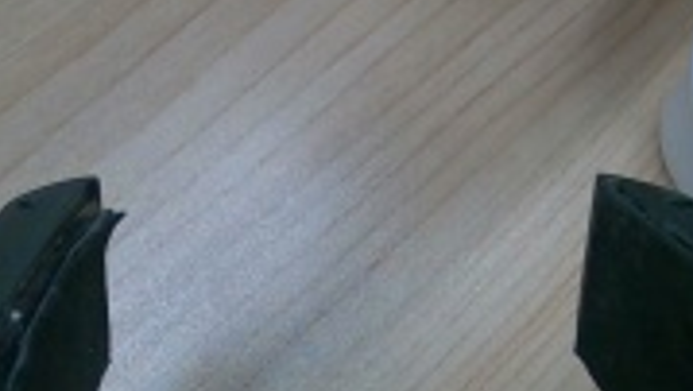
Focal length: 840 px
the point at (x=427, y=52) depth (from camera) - 0.179m
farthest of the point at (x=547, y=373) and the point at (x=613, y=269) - the point at (x=547, y=373)
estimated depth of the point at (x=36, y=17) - 0.173m
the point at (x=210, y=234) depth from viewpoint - 0.162m
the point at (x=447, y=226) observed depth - 0.167m
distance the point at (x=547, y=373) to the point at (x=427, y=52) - 0.069m
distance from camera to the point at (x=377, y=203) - 0.167m
